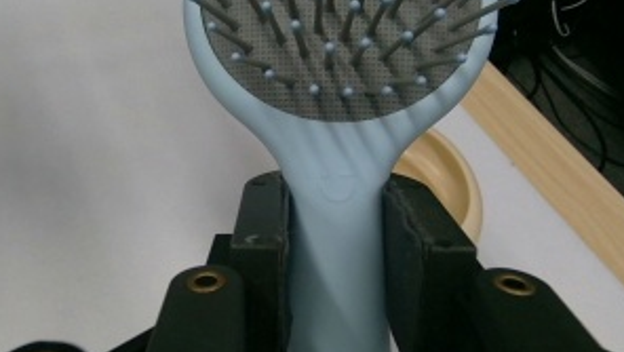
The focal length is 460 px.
the point at (x=197, y=315) observed depth (inches): 2.4
the point at (x=3, y=348) observed depth (inches): 9.3
the point at (x=11, y=140) observed depth (inches): 11.9
the point at (x=464, y=201) observed depth (inches): 9.1
